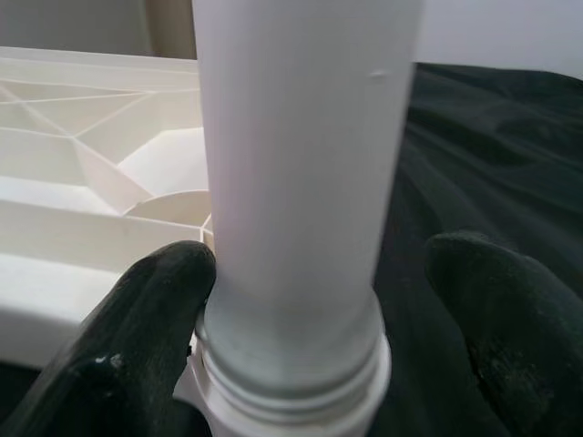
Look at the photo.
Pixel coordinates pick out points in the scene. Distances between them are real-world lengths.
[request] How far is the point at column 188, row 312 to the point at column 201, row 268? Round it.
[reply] 1 cm
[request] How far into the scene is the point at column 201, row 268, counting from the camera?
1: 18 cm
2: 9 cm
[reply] 2: 9 cm
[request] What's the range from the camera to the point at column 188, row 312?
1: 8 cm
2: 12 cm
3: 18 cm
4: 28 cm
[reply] 1: 8 cm
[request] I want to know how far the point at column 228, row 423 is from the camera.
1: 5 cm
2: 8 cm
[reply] 2: 8 cm
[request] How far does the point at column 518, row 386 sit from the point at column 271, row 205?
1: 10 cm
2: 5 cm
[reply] 2: 5 cm
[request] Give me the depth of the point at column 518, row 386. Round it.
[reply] 6 cm
